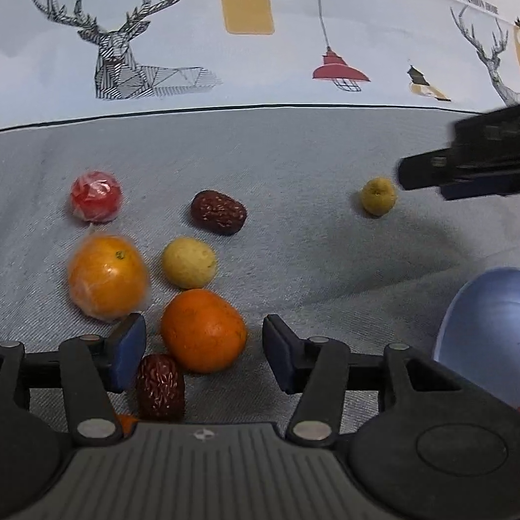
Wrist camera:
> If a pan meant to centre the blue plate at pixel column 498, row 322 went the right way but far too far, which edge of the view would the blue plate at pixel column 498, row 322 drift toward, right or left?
left
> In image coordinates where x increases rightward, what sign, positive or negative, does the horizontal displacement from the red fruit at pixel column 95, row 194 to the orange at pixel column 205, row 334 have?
positive
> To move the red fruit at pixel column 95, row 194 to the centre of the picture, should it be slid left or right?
right
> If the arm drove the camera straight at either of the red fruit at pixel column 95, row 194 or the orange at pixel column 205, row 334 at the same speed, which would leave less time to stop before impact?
the orange
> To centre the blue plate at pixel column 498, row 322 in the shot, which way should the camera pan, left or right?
right
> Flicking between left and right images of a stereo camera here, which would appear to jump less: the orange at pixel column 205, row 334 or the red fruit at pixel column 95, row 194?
the red fruit
